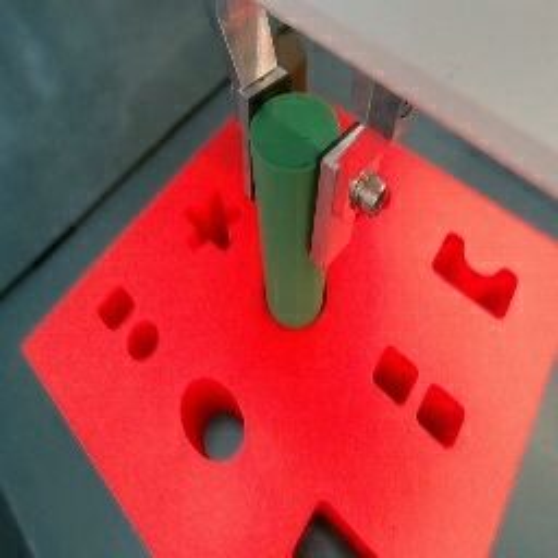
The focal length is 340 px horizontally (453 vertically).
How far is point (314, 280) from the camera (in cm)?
16.1
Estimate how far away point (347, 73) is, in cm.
35.3
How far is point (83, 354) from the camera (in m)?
0.190
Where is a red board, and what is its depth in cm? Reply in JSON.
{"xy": [404, 417], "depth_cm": 16.4}
